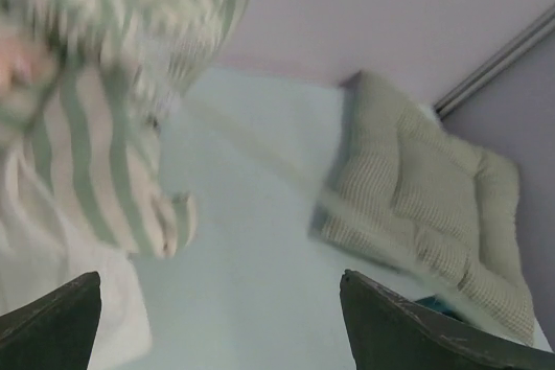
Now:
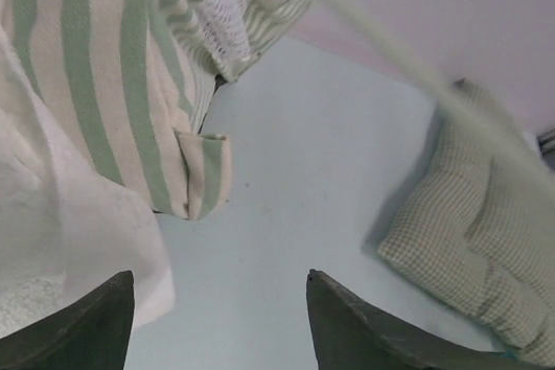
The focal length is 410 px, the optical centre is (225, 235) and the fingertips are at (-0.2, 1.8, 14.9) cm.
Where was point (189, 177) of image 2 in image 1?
[164, 227]
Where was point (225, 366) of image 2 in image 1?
[219, 363]
